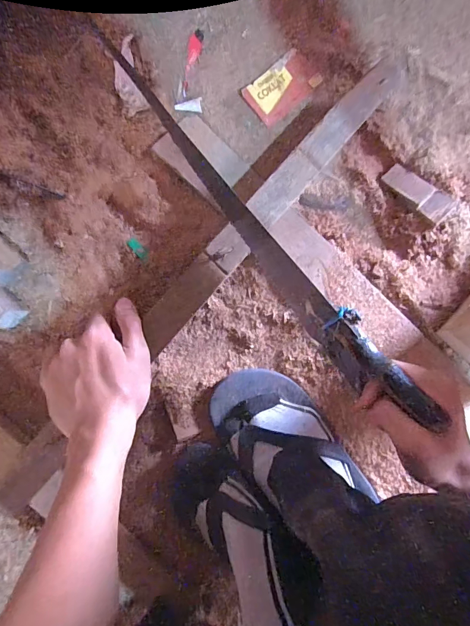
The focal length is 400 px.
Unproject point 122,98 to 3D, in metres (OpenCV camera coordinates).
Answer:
(-0.126, -0.239, 0.444)

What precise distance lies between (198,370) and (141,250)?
0.511ft

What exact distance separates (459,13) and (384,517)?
576 mm

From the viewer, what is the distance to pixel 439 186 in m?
0.477

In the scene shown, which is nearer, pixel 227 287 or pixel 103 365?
pixel 103 365

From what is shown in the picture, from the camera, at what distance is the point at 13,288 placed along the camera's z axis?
0.417 metres

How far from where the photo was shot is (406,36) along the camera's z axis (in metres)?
0.474

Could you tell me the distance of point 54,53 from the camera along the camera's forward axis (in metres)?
0.426

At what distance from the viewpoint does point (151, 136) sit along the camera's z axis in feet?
1.503

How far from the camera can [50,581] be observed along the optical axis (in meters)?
0.241

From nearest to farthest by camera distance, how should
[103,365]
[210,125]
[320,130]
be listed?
[103,365], [320,130], [210,125]

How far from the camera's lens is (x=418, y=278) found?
480 millimetres

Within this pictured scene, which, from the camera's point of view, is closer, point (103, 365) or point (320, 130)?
point (103, 365)

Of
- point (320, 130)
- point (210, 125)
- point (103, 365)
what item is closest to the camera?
point (103, 365)

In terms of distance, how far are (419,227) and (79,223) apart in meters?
0.397

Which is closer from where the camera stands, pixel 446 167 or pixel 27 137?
pixel 27 137

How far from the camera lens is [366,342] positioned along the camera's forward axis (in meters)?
0.322

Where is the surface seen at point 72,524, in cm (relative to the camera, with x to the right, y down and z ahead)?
(-11.2, 14.7, 27.5)

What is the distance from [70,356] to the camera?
1.170 feet

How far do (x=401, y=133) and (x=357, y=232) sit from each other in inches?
5.23

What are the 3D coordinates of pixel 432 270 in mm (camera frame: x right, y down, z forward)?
(241, -52, 484)

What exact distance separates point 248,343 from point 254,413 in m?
0.081

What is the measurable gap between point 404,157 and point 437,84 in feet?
0.320
